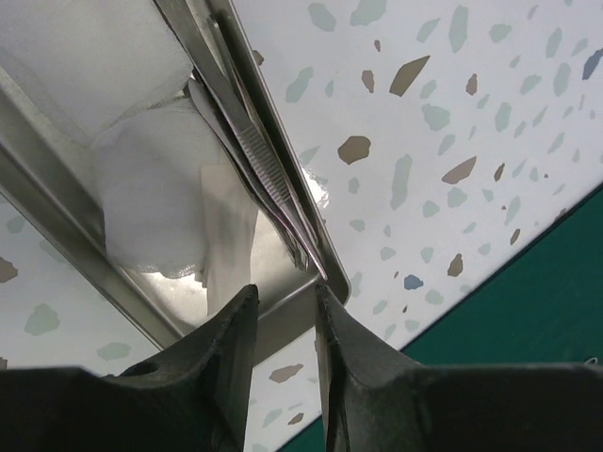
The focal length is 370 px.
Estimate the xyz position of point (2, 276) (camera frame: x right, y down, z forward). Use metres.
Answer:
(-0.119, 0.019, 0.142)

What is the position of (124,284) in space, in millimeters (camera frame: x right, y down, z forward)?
(-82, 25, 163)

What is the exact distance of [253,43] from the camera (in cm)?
14.7

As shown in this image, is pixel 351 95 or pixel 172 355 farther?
pixel 351 95

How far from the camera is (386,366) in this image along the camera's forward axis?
0.234ft

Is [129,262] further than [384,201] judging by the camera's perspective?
No

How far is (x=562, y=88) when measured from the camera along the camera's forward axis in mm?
233

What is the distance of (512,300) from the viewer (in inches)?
12.21

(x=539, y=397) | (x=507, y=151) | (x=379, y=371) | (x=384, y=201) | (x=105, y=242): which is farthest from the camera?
(x=507, y=151)

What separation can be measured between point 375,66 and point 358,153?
0.042 meters

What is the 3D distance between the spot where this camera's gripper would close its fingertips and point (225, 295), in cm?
4.9

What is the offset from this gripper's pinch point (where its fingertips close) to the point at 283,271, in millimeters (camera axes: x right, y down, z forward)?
(-5, -1, 50)

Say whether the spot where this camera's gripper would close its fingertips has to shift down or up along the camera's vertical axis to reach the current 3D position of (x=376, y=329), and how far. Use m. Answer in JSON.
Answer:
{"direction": "down", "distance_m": 0.044}

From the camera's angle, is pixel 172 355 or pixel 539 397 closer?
pixel 539 397

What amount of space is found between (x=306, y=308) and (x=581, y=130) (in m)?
0.235

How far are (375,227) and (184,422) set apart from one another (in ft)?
0.565

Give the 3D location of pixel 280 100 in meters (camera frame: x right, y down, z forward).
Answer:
(-0.012, -0.056, 0.160)

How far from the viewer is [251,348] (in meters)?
0.122

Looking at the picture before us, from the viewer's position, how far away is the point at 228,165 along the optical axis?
15.5 cm

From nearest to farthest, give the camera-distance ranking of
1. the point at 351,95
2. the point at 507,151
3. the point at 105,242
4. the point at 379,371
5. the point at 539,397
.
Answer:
the point at 539,397, the point at 379,371, the point at 105,242, the point at 351,95, the point at 507,151

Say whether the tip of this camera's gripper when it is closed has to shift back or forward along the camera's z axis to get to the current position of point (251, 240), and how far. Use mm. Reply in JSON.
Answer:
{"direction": "forward", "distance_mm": 32}

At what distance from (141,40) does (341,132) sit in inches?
3.70

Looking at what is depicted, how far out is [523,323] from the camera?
0.335 meters

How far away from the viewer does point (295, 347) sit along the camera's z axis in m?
0.227

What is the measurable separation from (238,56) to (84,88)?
0.055 metres

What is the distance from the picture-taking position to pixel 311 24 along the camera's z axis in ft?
0.501

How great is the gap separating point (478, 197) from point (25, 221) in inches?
9.59
